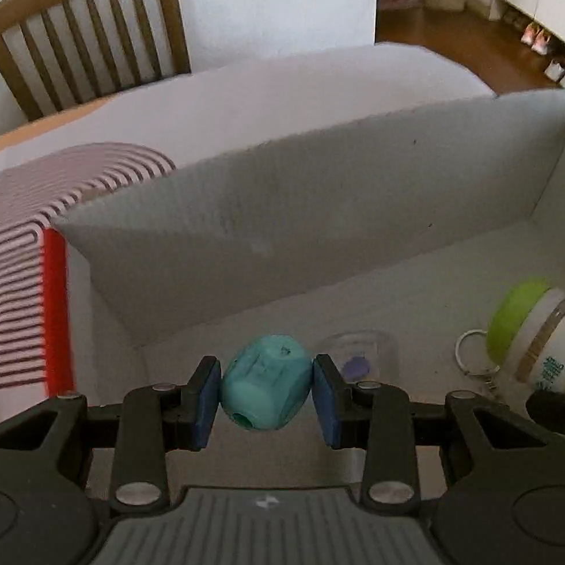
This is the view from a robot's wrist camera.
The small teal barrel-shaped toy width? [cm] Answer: 2.9
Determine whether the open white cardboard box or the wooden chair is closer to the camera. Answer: open white cardboard box
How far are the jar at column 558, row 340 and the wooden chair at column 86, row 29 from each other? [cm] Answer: 105.4
